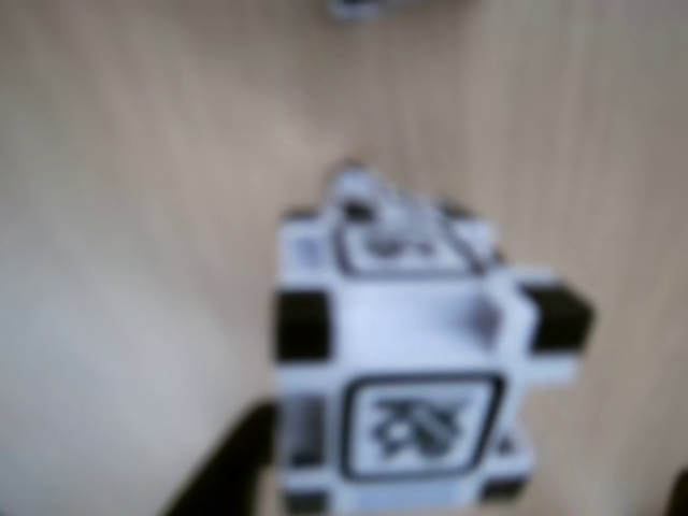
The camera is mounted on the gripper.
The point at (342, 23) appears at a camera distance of 97 mm.
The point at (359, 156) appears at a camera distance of 117 mm.
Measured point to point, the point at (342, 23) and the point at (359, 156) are 47 mm apart.
